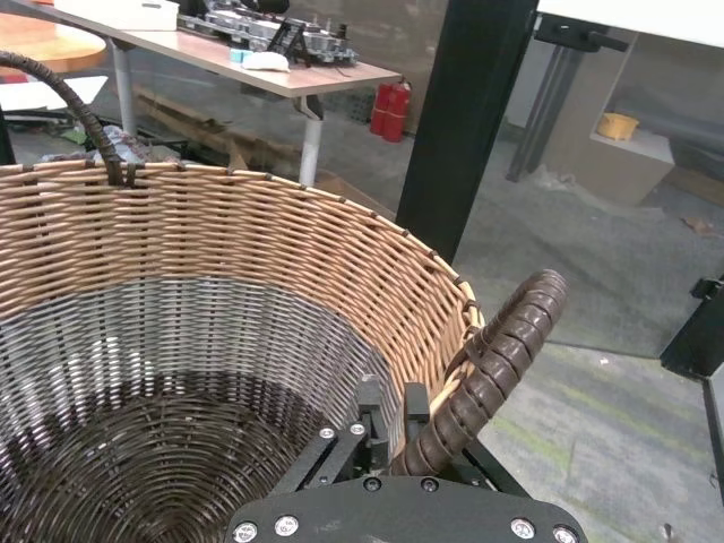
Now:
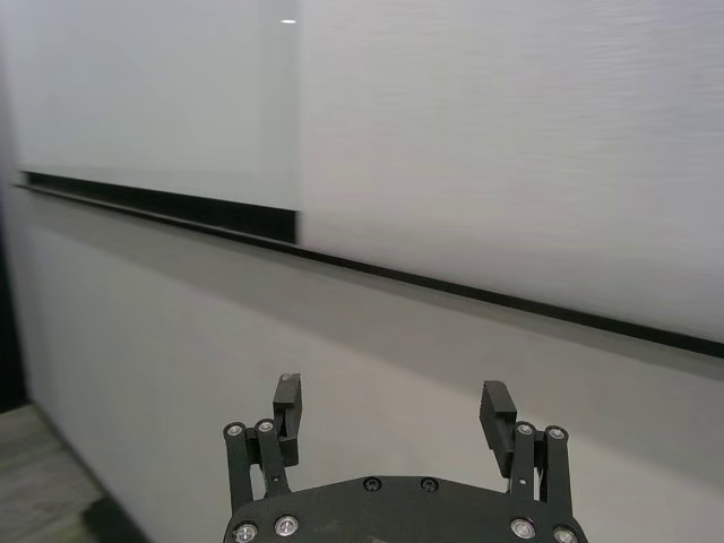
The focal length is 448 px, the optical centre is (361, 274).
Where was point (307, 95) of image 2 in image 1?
out of view
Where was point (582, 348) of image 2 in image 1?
out of view
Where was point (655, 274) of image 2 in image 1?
out of view
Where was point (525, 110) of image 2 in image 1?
out of view
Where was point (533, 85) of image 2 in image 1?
out of view
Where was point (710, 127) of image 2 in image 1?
out of view
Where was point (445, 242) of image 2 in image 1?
out of view
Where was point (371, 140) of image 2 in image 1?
out of view
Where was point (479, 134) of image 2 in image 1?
out of view
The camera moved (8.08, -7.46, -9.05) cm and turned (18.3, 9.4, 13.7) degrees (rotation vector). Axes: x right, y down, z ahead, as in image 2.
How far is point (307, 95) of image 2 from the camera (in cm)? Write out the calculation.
In image 1: out of view, so can't triangulate
Depth by eye ≈ 47.7 cm
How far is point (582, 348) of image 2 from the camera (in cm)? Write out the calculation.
In image 1: out of view, so can't triangulate
Depth by eye ≈ 44.2 cm
